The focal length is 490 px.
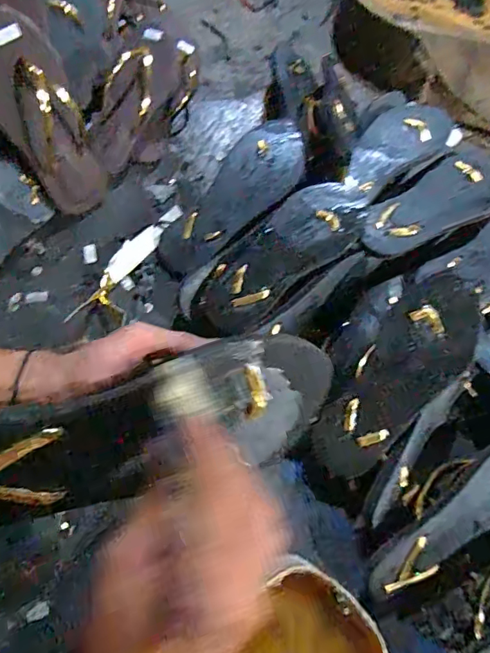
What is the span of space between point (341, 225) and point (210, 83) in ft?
1.19

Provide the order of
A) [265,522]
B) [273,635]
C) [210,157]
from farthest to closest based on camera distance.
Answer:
1. [210,157]
2. [273,635]
3. [265,522]

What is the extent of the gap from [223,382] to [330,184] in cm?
36.5

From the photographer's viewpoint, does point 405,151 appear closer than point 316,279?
No

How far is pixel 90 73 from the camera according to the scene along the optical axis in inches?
22.77

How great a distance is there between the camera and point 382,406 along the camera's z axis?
0.54 m

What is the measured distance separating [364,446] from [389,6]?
0.71 meters

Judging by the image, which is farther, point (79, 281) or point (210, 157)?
point (210, 157)

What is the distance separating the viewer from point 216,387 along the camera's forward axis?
1.013ft

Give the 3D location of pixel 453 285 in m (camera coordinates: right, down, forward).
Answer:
(0.246, -0.052, 0.591)

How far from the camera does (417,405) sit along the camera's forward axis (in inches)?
21.11

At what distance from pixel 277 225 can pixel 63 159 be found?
275 mm

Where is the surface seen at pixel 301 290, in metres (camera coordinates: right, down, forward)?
(0.063, -0.043, 0.559)

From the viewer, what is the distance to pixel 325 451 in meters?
0.55

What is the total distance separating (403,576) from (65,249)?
0.51 m

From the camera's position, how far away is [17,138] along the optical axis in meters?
0.54

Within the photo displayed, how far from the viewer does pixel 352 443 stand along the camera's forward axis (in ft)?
1.77

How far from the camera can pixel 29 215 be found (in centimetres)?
57.9

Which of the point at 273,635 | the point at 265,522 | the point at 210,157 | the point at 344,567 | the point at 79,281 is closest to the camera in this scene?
the point at 265,522

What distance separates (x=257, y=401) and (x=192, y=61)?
0.61m

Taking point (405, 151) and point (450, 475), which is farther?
point (405, 151)

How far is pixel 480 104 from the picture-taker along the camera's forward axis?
73.5cm

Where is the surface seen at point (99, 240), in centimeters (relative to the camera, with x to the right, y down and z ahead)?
(-18.7, -11.2, 61.5)
